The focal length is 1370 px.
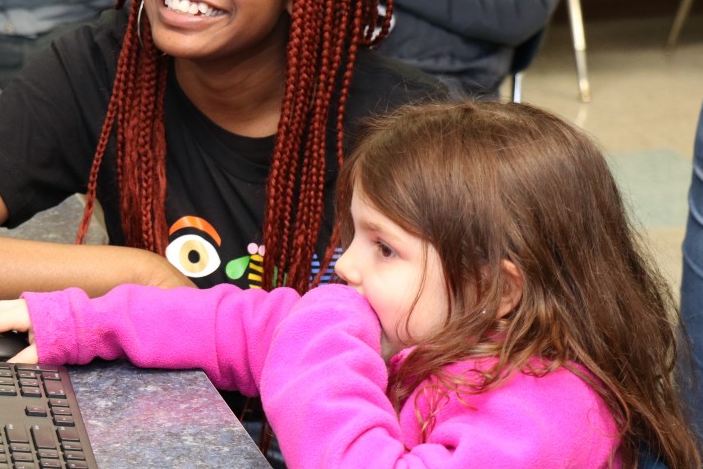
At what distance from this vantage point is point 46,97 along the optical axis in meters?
1.52

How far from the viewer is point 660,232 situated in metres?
3.48

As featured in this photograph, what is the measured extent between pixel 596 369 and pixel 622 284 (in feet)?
0.30

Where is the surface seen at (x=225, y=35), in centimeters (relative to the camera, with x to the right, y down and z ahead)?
(-14, -22, 147)

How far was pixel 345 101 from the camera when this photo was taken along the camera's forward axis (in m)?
1.54

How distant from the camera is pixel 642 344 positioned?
3.70 ft

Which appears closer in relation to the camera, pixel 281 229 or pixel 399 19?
pixel 281 229

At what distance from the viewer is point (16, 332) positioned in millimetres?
1237

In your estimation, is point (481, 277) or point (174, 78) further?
point (174, 78)

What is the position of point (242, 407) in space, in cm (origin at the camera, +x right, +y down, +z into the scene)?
(-12, 19, 149)

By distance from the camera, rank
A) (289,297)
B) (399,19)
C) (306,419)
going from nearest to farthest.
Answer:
(306,419) → (289,297) → (399,19)

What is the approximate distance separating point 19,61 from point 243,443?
169cm

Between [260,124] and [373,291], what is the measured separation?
18.8 inches

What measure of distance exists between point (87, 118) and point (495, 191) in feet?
2.02

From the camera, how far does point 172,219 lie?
5.04ft

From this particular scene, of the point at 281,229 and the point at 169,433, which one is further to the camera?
the point at 281,229

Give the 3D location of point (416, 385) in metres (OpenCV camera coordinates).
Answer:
(0.05, 0.12, 1.11)

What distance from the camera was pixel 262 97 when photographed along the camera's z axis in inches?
61.1

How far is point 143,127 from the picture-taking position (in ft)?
5.03

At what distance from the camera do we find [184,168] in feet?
5.09

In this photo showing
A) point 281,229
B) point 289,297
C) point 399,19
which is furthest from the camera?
point 399,19

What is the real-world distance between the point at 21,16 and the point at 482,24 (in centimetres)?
94

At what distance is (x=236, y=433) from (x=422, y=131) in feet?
0.96
